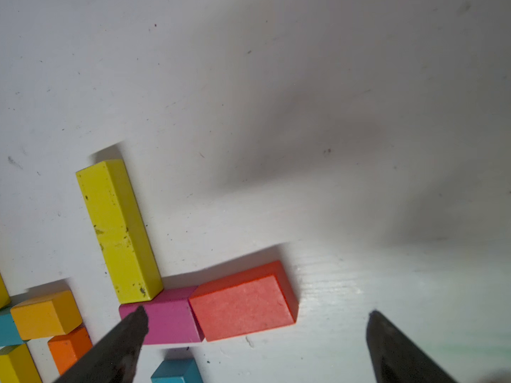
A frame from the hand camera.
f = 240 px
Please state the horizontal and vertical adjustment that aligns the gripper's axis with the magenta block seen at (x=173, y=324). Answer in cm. left: 4.9 cm, down: 5.1 cm
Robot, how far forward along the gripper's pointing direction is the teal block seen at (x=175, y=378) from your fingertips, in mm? 27 mm
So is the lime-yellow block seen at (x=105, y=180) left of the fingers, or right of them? left
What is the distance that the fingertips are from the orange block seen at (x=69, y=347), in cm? 18.4 cm
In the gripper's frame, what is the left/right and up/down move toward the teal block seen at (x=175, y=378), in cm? left: 5.0 cm, down: 8.9 cm
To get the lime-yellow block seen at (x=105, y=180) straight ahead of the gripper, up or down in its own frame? up
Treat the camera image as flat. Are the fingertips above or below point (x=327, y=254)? below
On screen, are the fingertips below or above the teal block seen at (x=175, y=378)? above
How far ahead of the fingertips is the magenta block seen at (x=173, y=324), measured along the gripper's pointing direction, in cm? 3.7 cm
